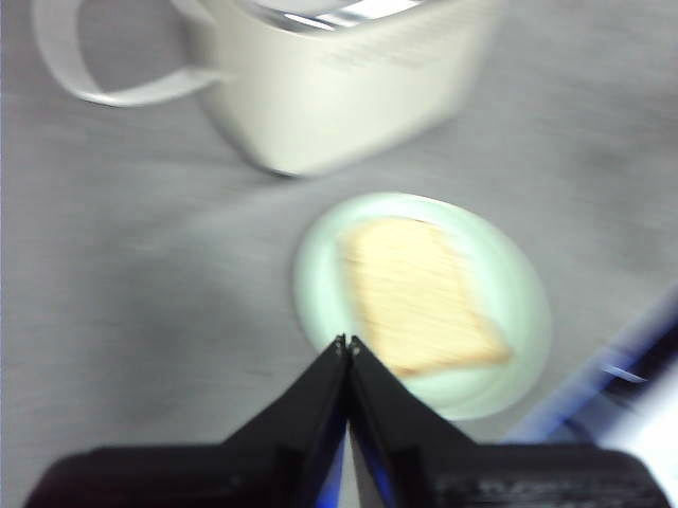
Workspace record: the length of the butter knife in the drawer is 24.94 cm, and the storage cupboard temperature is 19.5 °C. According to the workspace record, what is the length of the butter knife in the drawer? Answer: The length of the butter knife in the drawer is 24.94 cm.
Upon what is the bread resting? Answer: The bread is resting on a pale green plate.
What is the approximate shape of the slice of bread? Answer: The slice of bread is roughly rectangular.
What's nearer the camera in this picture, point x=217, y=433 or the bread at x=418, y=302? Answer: Point x=217, y=433
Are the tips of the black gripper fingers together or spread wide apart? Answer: Together
